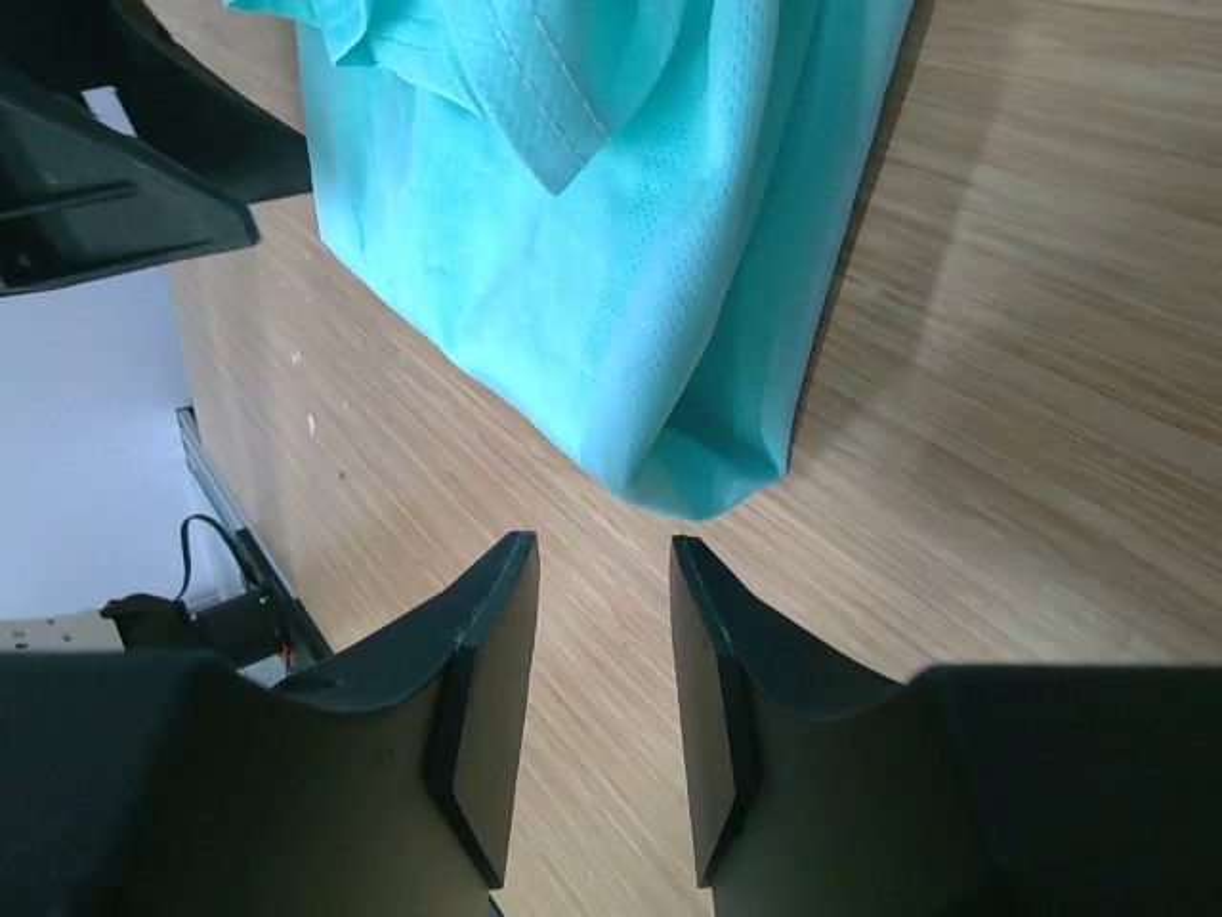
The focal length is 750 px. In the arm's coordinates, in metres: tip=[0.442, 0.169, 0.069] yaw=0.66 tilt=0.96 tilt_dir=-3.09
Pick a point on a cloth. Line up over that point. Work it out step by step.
Cloth: pixel (596, 191)
Spot straight below the gripper: (713, 501)
Gap right in the image: about -0.028 m
Gap up in the image: about 0.066 m
Image right, in the arm's axes = (cos(yaw), sin(yaw)) = (cos(0.66), sin(0.66)) = (0.790, 0.613)
Image up, in the arm's axes = (-sin(yaw), cos(yaw)) = (-0.613, 0.790)
Move = gap right * image right + gap up * image up = -0.028 * (0.790, 0.613) + 0.066 * (-0.613, 0.790) = (-0.063, 0.035) m
Target = tip + move = (0.442, 0.169) + (-0.063, 0.035) = (0.379, 0.204) m
Length of the move = sqrt((-0.063)^2 + 0.035^2) = 0.072 m
Lined up already (within 0.02 m)? 0.072 >= 0.02, so no
